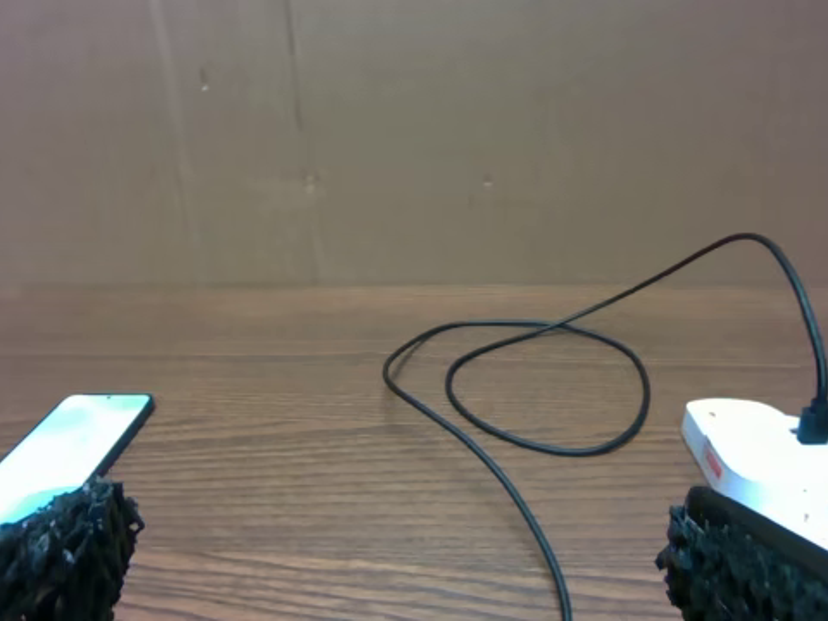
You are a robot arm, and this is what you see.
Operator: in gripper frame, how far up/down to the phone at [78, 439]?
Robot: Down: 179 millimetres
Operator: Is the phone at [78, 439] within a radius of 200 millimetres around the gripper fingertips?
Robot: No
